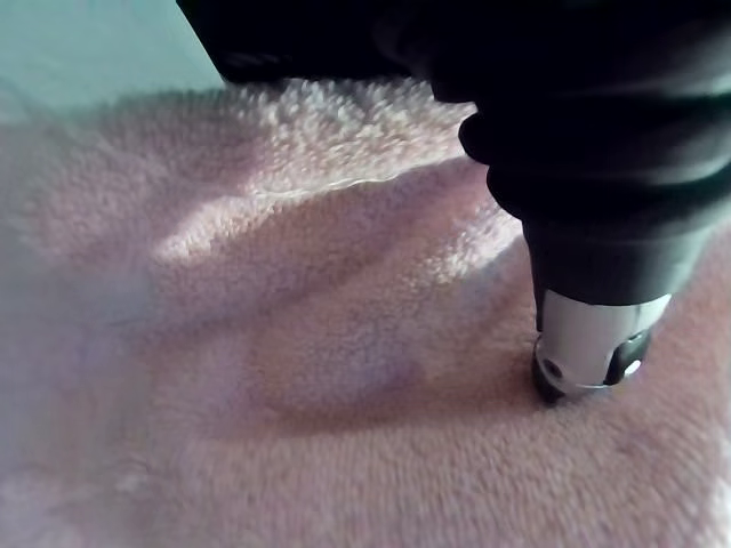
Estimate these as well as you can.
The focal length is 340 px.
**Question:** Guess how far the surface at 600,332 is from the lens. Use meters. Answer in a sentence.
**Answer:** From where the picture was taken, the surface at 600,332 is about 0.080 meters away.

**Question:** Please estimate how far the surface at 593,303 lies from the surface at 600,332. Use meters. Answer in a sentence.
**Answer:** The segment joining the surface at 593,303 and the surface at 600,332 has a length of 0.008 meters.

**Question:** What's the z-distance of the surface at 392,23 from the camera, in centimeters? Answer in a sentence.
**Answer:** The estimated depth of the surface at 392,23 from the camera is 6.4 centimeters.

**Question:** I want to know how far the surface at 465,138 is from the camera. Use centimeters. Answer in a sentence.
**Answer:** The range from the camera to the surface at 465,138 is 7.9 centimeters.

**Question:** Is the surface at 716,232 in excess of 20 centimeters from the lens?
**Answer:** no

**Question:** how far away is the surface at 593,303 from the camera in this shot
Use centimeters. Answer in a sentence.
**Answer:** From the lens, the surface at 593,303 is about 7.7 centimeters away.

